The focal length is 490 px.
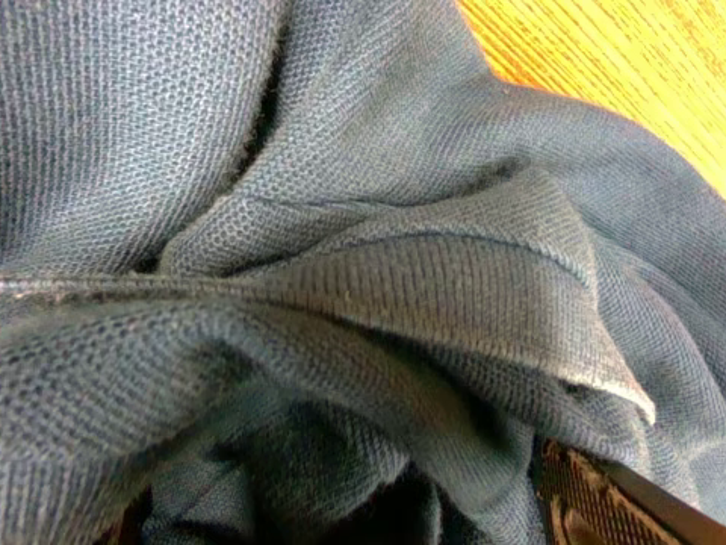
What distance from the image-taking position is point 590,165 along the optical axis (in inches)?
4.87

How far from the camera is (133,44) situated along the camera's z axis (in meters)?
0.077

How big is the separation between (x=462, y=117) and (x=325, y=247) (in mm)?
48

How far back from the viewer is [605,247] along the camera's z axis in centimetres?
12.7

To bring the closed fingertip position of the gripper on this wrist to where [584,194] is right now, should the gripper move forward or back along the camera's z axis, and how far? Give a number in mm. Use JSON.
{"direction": "forward", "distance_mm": 30}

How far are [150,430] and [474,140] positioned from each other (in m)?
0.084

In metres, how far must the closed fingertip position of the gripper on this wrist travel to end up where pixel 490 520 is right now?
0.030

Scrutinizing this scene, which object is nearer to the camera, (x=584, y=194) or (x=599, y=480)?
(x=599, y=480)

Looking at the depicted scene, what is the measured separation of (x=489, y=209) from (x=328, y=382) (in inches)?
1.68

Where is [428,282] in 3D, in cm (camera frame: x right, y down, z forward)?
(1.0, 0.2, 7.7)

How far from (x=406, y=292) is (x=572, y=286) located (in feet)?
0.102

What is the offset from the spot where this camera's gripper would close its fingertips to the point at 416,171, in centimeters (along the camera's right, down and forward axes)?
(1.6, -5.4, 0.5)

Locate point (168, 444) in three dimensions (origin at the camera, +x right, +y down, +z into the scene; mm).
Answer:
(-27, 23, 65)

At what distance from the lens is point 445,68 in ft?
0.351

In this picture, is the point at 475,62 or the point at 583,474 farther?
the point at 475,62

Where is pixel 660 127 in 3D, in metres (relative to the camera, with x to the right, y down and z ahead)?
(0.087, -0.043, 0.147)

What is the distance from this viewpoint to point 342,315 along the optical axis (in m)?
0.073

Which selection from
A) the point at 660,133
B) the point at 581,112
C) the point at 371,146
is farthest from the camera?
the point at 660,133

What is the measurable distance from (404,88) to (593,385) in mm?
66

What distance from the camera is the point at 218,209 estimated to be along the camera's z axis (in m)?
0.086

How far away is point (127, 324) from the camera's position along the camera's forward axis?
0.202ft

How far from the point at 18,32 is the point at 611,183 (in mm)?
130

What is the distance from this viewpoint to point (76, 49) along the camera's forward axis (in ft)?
0.251

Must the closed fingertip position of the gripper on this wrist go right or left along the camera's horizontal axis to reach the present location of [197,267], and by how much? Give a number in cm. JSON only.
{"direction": "left", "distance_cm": 2.4}

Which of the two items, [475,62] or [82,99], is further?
[475,62]

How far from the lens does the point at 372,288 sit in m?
0.075

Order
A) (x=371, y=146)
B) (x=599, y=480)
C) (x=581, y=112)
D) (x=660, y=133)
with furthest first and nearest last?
(x=660, y=133) > (x=581, y=112) > (x=371, y=146) > (x=599, y=480)
